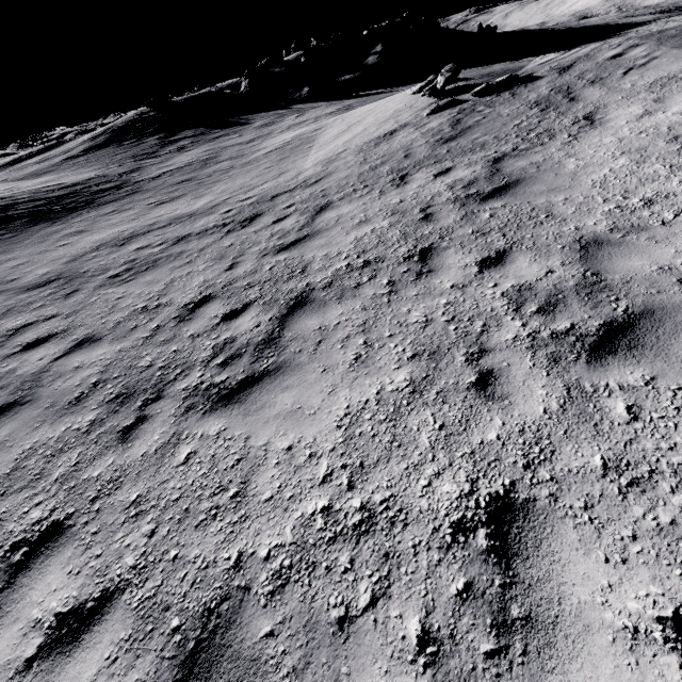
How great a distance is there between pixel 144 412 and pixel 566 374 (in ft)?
15.8

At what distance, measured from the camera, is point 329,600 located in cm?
231

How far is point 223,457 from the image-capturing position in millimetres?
3492

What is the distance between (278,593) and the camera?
2.42 meters

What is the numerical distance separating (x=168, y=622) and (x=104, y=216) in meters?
14.5

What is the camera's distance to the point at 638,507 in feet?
7.43

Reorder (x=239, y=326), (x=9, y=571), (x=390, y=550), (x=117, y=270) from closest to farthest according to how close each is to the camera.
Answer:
(x=390, y=550), (x=9, y=571), (x=239, y=326), (x=117, y=270)

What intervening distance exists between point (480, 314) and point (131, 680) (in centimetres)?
443

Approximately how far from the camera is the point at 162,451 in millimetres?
3783

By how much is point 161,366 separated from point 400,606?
4415mm

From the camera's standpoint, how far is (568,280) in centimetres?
418

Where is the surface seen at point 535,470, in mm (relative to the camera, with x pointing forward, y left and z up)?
(2609, -1488, -991)

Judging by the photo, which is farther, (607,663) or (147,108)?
(147,108)

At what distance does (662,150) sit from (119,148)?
31.8 m

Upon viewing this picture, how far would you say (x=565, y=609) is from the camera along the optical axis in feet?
6.51

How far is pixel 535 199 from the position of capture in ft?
19.1

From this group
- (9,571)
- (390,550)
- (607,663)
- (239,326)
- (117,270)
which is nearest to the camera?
(607,663)

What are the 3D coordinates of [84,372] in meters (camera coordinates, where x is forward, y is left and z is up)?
(5.39, 4.05, -0.50)

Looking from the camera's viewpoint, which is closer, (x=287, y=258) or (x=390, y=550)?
(x=390, y=550)

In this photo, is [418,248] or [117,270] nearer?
[418,248]

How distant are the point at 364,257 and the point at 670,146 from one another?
5333 mm

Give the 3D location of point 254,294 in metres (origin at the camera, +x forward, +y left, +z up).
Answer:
(6.09, 1.55, 0.83)

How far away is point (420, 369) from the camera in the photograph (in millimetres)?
3725
